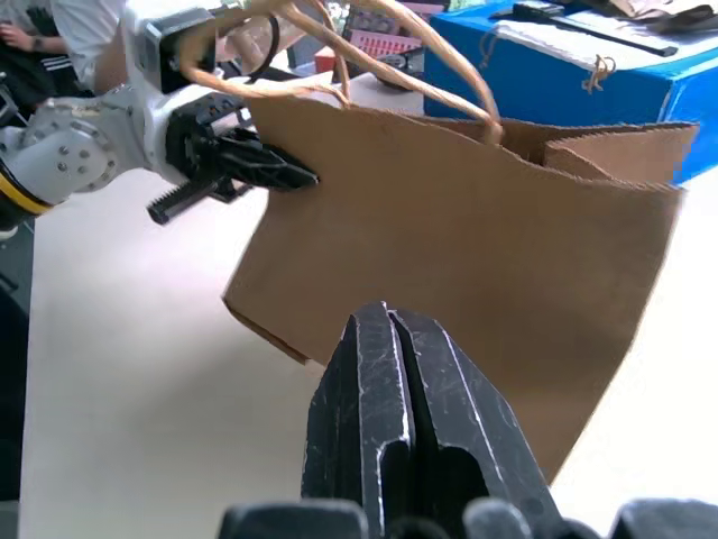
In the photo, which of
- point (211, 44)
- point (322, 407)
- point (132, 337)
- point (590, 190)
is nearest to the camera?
point (322, 407)

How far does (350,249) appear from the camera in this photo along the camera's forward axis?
224mm

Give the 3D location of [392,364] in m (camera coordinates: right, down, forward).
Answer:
(0.006, 0.015, 0.069)

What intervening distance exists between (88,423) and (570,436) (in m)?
0.282

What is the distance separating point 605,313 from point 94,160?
0.310m

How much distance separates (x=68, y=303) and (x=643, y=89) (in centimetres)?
51.2

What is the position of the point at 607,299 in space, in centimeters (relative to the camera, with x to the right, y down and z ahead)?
(8.4, 1.0, 14.5)

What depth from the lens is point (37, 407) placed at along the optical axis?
0.969 ft

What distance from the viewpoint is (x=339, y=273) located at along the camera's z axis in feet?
0.736

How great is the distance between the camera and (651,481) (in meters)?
0.216

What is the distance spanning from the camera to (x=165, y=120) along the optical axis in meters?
0.269

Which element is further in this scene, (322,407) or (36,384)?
(36,384)

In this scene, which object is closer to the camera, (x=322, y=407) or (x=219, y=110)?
(x=322, y=407)

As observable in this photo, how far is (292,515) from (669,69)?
45.0 cm

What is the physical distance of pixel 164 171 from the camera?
0.939 feet

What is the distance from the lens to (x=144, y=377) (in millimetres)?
305

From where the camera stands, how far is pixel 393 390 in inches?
2.52

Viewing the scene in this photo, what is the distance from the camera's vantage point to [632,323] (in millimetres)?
141

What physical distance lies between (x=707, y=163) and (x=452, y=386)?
0.517 meters

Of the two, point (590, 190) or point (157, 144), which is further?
point (157, 144)

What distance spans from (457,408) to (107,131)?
31.0cm

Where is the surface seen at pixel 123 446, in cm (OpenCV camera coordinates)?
(-14.0, 10.8, 26.7)

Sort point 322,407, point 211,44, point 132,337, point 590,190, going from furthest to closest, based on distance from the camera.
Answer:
point 132,337
point 211,44
point 590,190
point 322,407
